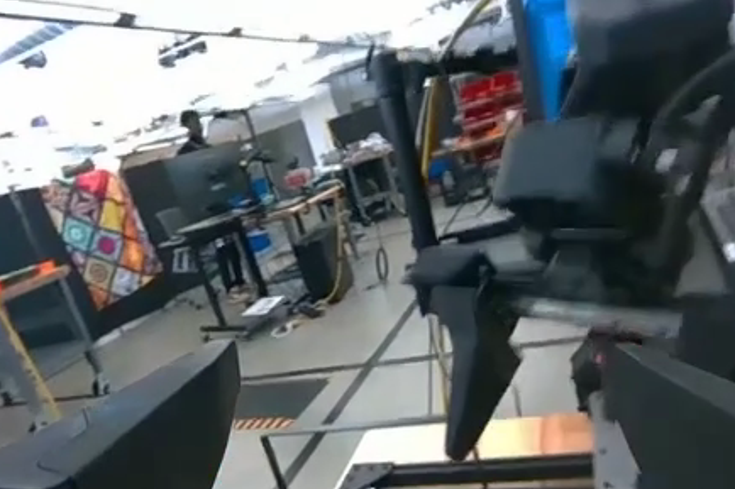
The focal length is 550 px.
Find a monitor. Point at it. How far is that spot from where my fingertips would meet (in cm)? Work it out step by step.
Where the fingertips would meet: at (426, 364), depth: about 11.0 cm
Monitor: at (207, 173), depth: about 404.4 cm
Forward = object depth - fingertip depth = 404.4 - 11.0 = 393.4 cm
Right of the fingertips: about -125.3 cm
Down from the fingertips: about -72.6 cm
Distance = sqrt(forward^2 + right^2 + down^2) = sqrt(393.4^2 + (-125.3)^2 + (-72.6)^2) = 419.2 cm
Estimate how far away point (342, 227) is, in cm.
524.9
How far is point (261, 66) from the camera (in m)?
5.57
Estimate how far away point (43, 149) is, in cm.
505.6
